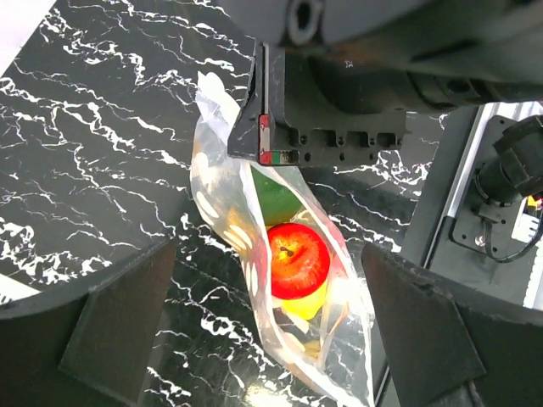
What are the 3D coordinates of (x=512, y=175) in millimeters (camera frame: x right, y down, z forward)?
(257, -33, 351)

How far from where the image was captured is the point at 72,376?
7.7 cm

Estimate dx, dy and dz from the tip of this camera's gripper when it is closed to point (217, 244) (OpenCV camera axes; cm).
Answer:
(-7.4, 3.3, 30.7)

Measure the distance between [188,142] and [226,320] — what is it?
0.869 ft

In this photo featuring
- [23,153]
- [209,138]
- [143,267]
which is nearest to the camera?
[143,267]

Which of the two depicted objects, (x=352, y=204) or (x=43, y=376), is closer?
(x=43, y=376)

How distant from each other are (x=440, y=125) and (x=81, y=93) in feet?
1.852

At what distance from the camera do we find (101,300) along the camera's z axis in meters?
0.089

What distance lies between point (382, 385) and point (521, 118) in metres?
0.417

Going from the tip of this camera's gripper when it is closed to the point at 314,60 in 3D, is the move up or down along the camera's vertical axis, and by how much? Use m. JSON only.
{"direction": "up", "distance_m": 0.072}

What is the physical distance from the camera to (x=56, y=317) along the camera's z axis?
71 mm

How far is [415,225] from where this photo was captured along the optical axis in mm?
447

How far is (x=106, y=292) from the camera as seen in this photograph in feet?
0.298

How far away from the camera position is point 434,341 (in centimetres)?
8.3

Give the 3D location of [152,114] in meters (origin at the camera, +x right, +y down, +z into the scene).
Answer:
(-0.189, -0.145, 0.517)

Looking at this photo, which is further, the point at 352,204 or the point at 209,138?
the point at 352,204

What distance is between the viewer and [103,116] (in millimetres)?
522

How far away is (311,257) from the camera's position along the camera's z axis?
0.308m

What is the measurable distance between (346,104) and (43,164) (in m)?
0.542

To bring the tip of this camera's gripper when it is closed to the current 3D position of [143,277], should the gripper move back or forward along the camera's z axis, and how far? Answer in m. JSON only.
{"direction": "back", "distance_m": 0.034}

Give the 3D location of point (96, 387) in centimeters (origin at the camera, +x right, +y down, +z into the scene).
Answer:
(-4.7, 4.8, 8.7)

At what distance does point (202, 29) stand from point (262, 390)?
0.556 meters

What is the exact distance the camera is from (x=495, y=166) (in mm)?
401

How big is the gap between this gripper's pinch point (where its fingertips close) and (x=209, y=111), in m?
0.127

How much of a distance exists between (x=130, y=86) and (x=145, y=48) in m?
0.073

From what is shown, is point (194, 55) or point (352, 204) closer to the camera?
point (352, 204)

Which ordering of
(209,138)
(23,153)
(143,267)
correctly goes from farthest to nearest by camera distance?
(23,153), (209,138), (143,267)
